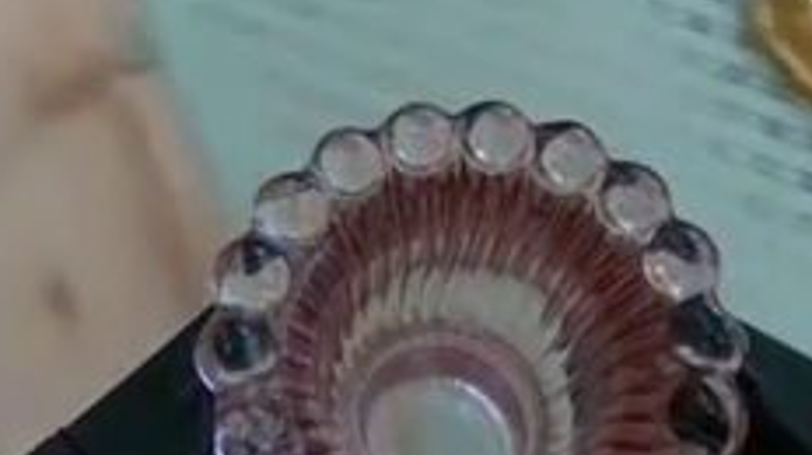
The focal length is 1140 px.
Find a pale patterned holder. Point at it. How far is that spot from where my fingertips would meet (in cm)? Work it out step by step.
Where the fingertips would meet: pixel (475, 346), depth ≈ 10.9 cm
Pale patterned holder: pixel (467, 355), depth ≈ 8.8 cm
Ahead = object depth − fingertip depth = 8.8 − 10.9 = -2.1 cm
Right of the fingertips ≈ -0.3 cm
Down from the fingertips ≈ -0.3 cm
Distance = √(ahead² + right² + down²) = √((-2.1)² + (-0.3)² + (-0.3)²) = 2.1 cm
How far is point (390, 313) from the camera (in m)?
0.09
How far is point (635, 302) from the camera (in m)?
0.08
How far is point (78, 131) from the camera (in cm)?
40.5
